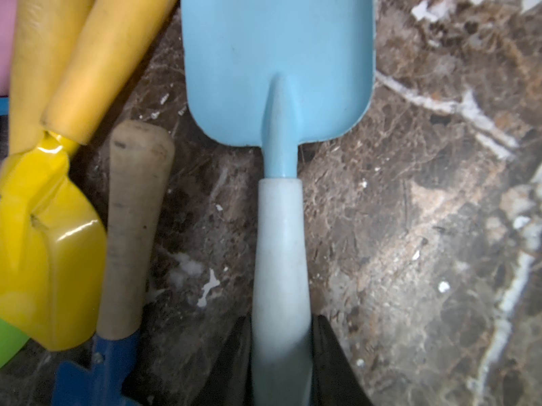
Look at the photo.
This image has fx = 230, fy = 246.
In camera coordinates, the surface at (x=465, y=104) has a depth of 9 centimeters.
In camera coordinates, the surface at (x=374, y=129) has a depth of 10 centimeters.
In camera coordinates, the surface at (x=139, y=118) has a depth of 12 centimeters.
